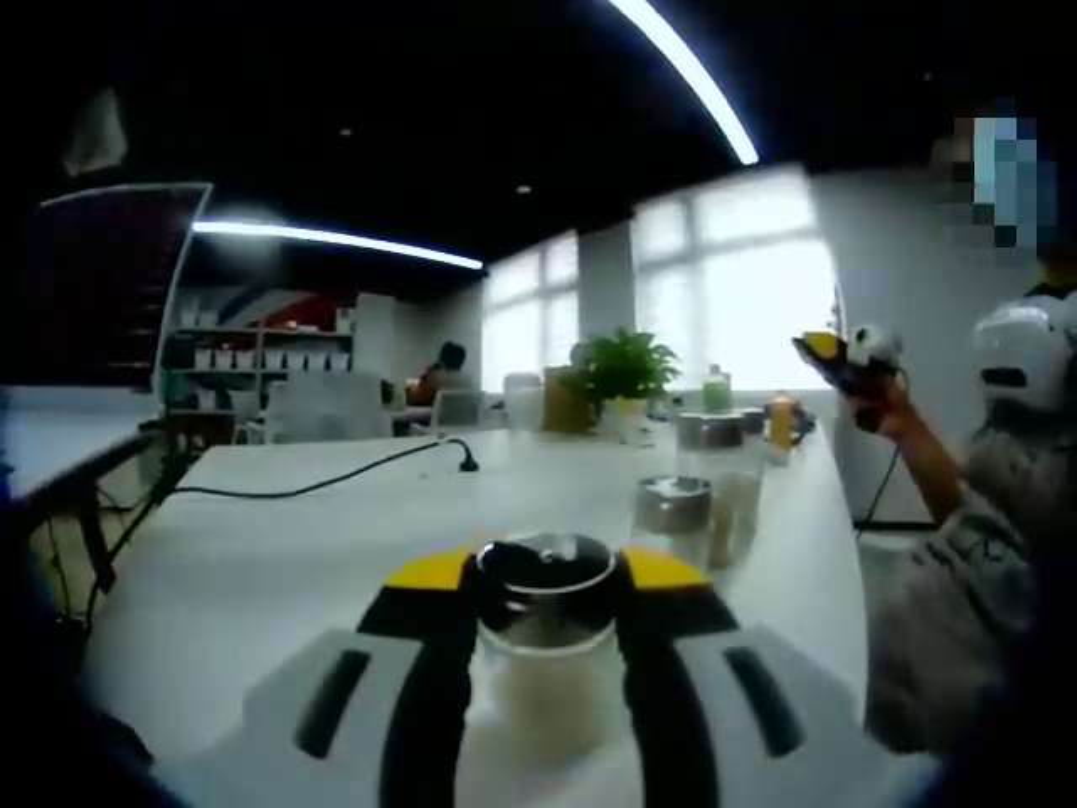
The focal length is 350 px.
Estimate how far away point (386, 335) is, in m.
5.065
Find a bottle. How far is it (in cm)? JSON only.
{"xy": [716, 386], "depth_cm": 75.1}
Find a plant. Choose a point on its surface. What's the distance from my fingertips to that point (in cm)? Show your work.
Where the fingertips would meet: pixel (541, 533), depth ~ 12.4 cm
Plant: pixel (623, 366), depth ~ 108.9 cm
Forward = object depth - fingertip depth = 108.9 - 12.4 = 96.5 cm
Right of the fingertips ~ 24.0 cm
Down from the fingertips ~ -15.2 cm
Total distance = sqrt(forward**2 + right**2 + down**2) = sqrt(96.5**2 + 24.0**2 + (-15.2)**2) = 100.6 cm
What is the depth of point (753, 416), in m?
0.300
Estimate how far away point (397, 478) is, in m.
0.542
